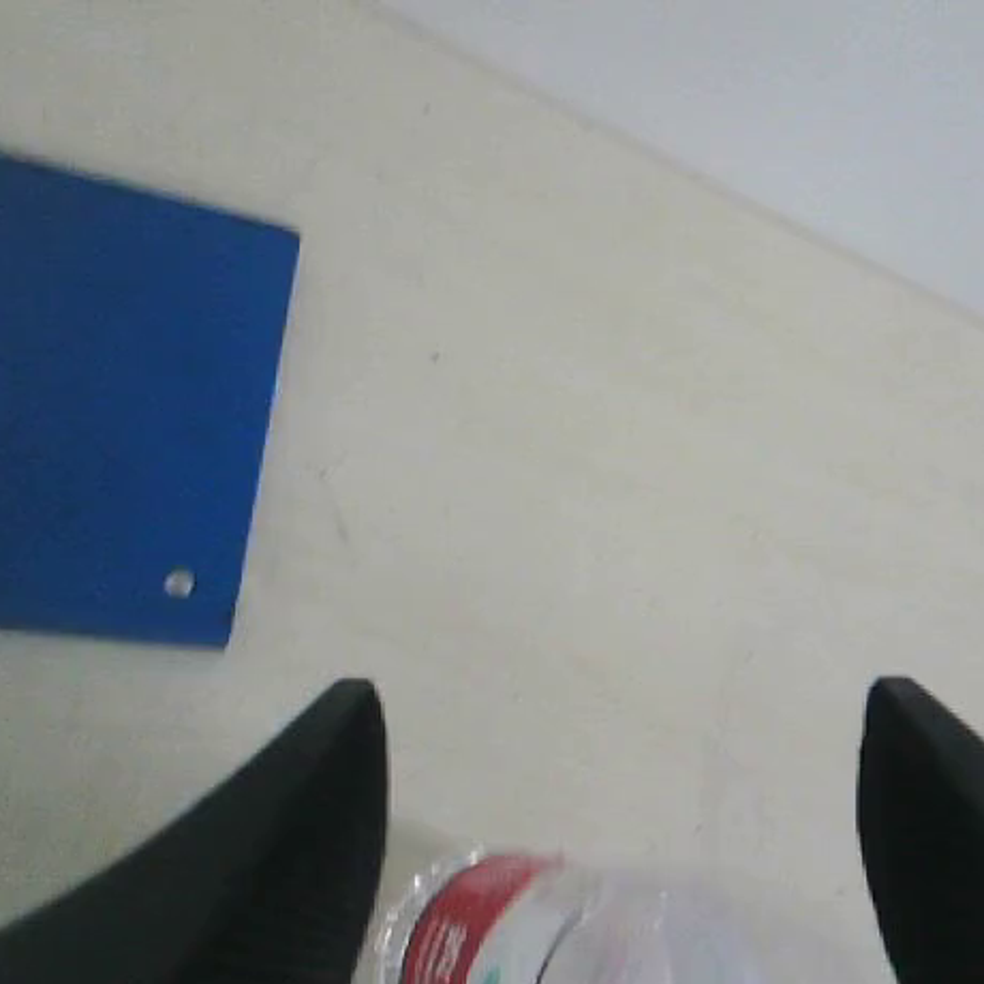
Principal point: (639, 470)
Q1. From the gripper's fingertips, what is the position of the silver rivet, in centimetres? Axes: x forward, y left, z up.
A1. (20.4, 14.0, -0.4)

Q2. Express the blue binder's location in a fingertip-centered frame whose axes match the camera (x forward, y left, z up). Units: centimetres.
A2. (23.1, 17.0, 8.4)

